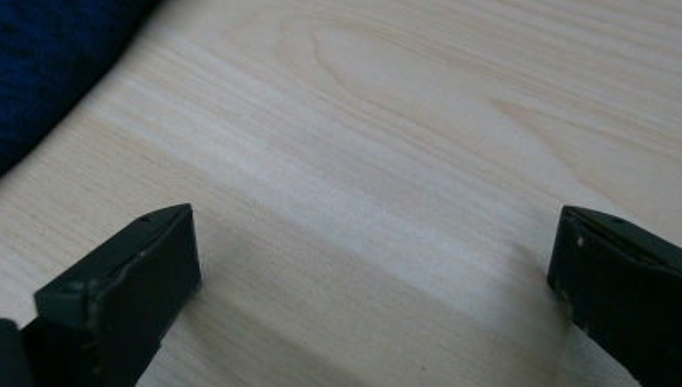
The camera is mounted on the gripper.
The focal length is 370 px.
How far back from the lens is pixel <166, 217>? Reply in plain English. -> About 7.6 cm from the camera.
Estimate the distance that separates the cloth at <38, 69> and pixel <346, 203>. Reply in plain English. -> Best guess: 10.8 cm.
Is the camera closer to the cloth at <38, 69> than to pixel <595, 241>? Return a boolean. -> false
Say which is more distant from the camera: pixel <132, 358> or pixel <401, 51>. Reply in plain English. -> Pixel <401, 51> is farther.
